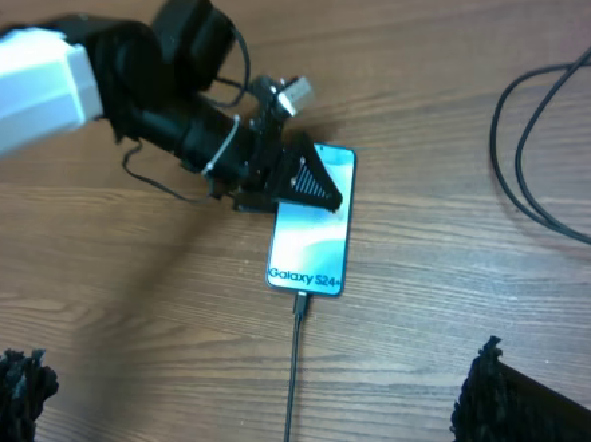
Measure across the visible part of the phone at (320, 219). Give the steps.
Actual span ≈ 7.6 cm
Edges: (277, 212), (349, 224)
Apparent span = √((349 - 277)² + (224 - 212)²) = 73 px
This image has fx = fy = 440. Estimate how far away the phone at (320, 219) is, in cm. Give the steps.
Depth = focal length · actual span / apparent span = 440 · 7.6 / 73 = 45.8 cm
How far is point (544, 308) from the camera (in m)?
0.361
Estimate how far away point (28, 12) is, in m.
0.830
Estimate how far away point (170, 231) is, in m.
0.535
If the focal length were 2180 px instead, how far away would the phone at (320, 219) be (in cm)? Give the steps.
Depth = focal length · actual span / apparent span = 2180 · 7.6 / 73 = 227.0 cm
